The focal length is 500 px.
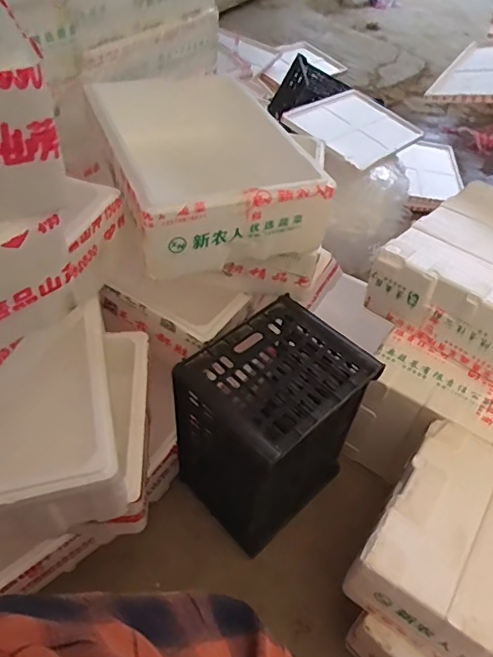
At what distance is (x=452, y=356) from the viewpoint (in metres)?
1.273

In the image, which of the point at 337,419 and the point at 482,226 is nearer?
the point at 337,419

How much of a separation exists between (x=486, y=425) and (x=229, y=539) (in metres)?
0.712

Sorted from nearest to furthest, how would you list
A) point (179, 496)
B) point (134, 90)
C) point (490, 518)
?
point (490, 518)
point (134, 90)
point (179, 496)

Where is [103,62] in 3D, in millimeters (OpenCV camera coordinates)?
(-395, -735, 1376)

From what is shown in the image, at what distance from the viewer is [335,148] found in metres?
1.963

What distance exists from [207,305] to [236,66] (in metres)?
1.773

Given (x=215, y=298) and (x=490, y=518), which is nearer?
(x=490, y=518)

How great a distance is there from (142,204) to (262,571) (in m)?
0.964

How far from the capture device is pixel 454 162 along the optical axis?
8.572ft

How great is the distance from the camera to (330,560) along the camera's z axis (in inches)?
51.68

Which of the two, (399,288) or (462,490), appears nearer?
(462,490)

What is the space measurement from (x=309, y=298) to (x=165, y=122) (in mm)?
613

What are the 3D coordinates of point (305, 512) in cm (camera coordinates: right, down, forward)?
(16.7, 51.8, 140.7)

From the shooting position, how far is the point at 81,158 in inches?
52.40

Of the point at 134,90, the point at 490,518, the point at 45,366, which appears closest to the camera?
the point at 45,366

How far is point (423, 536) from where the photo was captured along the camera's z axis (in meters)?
0.967

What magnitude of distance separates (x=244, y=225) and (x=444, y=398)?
0.642 m

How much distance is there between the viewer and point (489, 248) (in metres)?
1.271

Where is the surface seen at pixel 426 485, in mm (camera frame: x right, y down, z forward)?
(376, 327, 1039)

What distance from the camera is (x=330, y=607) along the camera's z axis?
1.240 meters

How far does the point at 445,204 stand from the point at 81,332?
1.103 m

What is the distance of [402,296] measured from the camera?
1.290 m
